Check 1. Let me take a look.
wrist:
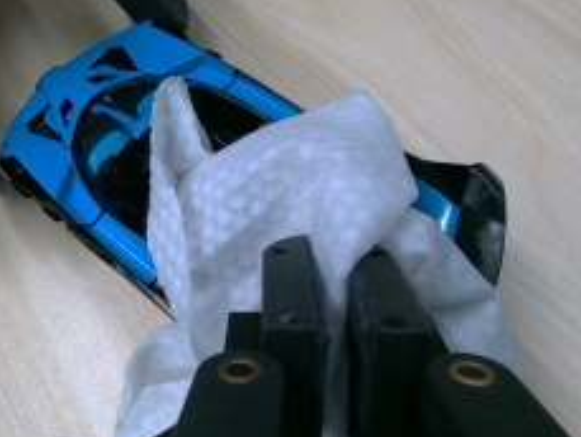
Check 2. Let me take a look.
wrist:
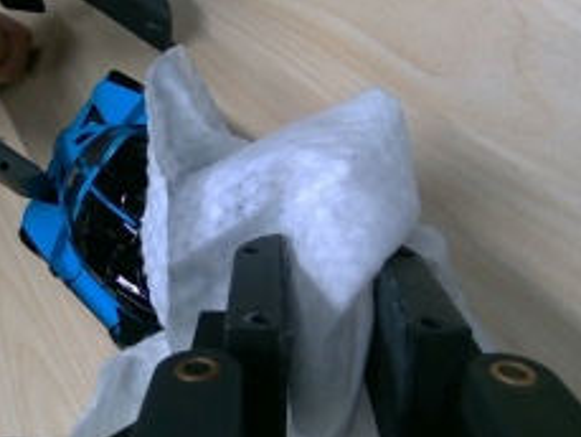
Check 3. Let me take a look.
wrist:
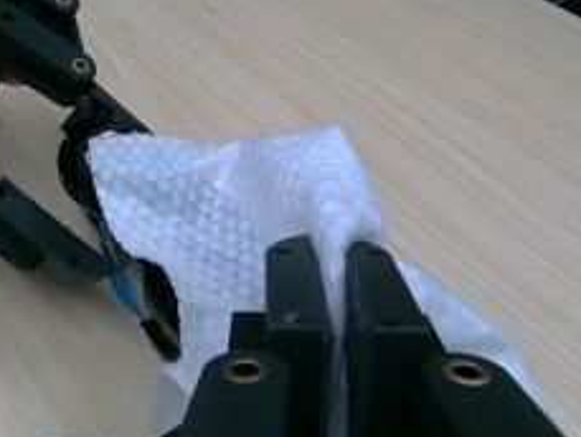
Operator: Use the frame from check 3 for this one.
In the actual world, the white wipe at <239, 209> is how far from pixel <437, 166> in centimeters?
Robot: 18.2 cm.
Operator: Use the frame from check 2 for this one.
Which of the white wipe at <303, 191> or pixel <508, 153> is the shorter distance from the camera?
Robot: The white wipe at <303, 191>.
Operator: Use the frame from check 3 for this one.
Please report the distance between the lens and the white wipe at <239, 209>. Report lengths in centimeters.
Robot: 10.8 cm.
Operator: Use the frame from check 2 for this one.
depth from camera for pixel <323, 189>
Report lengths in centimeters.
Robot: 9.7 cm.
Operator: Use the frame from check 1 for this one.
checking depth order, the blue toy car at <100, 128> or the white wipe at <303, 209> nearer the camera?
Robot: The white wipe.
